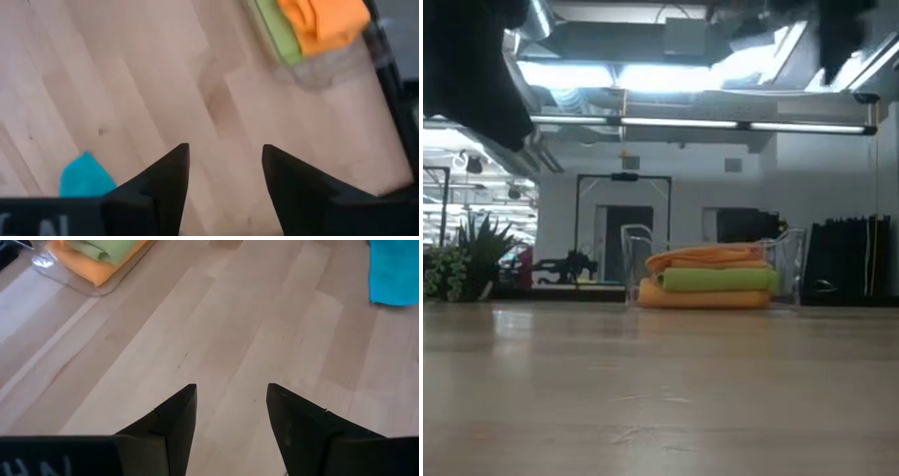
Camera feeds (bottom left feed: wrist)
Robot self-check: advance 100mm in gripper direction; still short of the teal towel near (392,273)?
Yes.

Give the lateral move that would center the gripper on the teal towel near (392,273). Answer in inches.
Best guess: 10.5in to the right.

